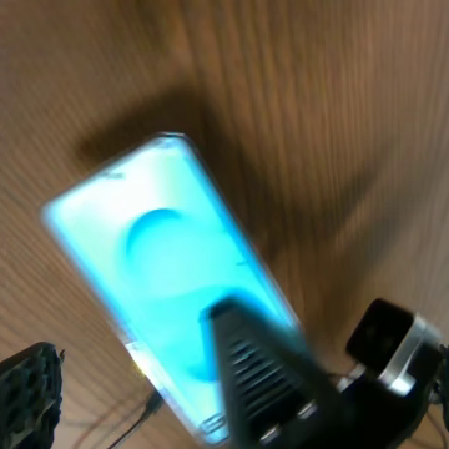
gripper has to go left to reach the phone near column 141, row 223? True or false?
True.

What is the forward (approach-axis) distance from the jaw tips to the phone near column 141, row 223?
About 9.5 centimeters along the axis.

